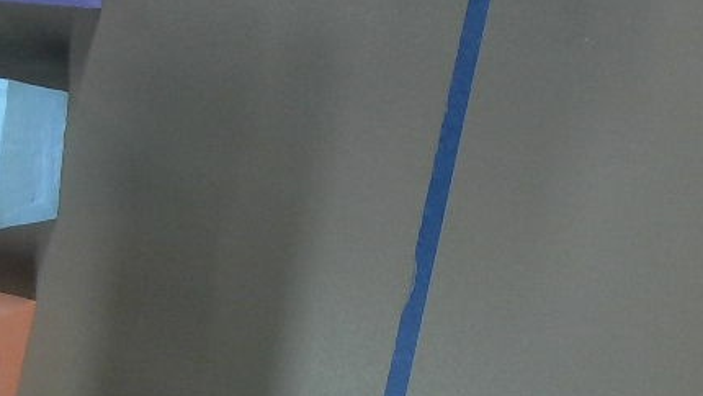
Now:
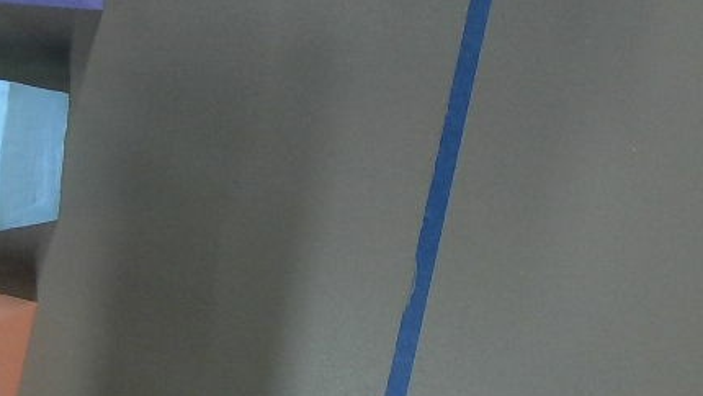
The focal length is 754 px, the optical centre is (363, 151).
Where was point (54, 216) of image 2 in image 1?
[53, 215]
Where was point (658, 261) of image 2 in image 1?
[657, 258]
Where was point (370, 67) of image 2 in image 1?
[369, 65]
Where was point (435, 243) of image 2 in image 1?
[434, 241]
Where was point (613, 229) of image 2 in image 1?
[613, 227]
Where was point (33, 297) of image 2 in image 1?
[33, 295]
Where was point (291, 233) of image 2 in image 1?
[291, 231]
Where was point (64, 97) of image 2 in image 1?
[63, 95]
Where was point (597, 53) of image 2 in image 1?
[596, 50]
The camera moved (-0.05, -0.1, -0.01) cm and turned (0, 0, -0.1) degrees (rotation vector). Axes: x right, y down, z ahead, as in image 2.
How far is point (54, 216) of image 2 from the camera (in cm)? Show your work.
In image 1: (53, 215)
Lens distortion: small
With the camera's turn undone = (53, 215) rotated by (0, 0, 0.1) degrees = (53, 214)
Shift in y = 214 - 216 = -2 px, too small to triangulate
Depth ≈ 36.4 cm
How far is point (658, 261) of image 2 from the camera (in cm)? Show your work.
In image 1: (657, 258)
Lens distortion: small
With the camera's turn undone = (657, 258) rotated by (0, 0, 0.1) degrees = (657, 259)
Shift in y = 259 - 261 = -2 px, too small to triangulate
Depth ≈ 36.3 cm
